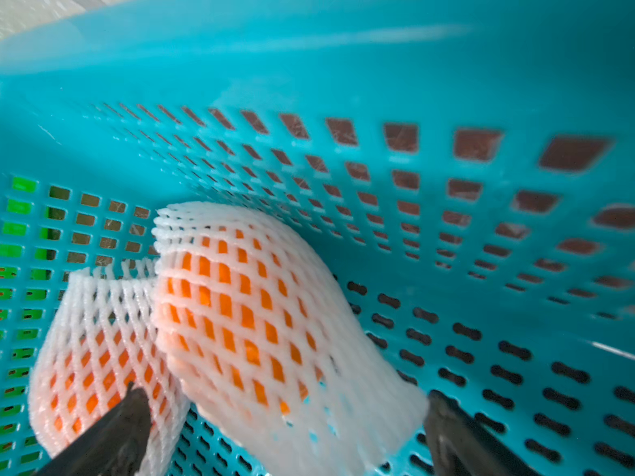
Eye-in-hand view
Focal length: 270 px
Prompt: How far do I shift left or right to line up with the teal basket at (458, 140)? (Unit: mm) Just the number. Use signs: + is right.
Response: 27

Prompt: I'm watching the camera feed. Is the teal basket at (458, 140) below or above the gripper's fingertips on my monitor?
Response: above

